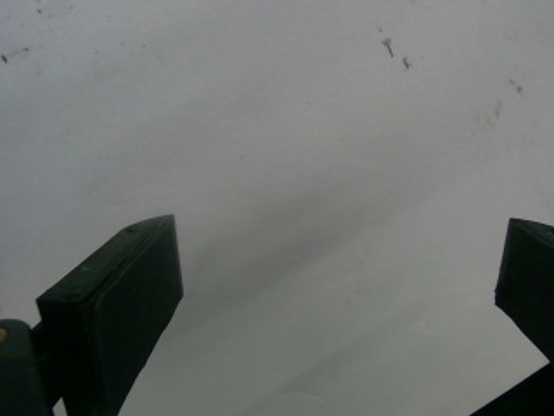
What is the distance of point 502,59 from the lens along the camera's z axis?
0.156 m

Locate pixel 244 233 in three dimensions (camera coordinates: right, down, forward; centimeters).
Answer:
(-1.3, 1.0, 15.2)

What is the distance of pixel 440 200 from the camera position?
0.158 m

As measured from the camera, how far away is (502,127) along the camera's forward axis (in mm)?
158

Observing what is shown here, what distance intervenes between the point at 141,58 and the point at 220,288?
9.3cm

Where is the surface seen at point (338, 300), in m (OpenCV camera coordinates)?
(0.026, 0.039, 0.157)

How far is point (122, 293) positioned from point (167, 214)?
0.081 meters

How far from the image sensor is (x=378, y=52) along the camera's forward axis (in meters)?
0.151

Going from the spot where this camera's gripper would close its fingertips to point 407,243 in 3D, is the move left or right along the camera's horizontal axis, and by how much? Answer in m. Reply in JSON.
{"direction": "right", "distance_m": 0.040}

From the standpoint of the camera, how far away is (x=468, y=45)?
6.07 inches

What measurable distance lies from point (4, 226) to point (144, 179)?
0.053 m

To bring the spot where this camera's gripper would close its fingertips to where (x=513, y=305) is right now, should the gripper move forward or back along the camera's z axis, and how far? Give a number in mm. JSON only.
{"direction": "back", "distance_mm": 28}

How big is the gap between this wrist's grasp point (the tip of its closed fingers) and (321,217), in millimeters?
42

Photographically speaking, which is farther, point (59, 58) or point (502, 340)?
point (502, 340)

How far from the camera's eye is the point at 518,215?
162 mm

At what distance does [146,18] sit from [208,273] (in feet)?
0.327

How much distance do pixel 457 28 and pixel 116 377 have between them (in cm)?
17.1

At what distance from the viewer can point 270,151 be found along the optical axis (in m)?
0.151

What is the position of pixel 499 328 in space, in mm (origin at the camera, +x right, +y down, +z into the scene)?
(102, 55, 165)

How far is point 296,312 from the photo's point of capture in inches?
6.15

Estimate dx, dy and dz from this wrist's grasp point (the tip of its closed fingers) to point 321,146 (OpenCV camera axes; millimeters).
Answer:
(2, -33, 39)

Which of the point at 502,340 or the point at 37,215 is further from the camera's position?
the point at 502,340

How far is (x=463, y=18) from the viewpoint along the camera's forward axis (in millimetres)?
153

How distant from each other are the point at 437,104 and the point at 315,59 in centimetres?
5.5
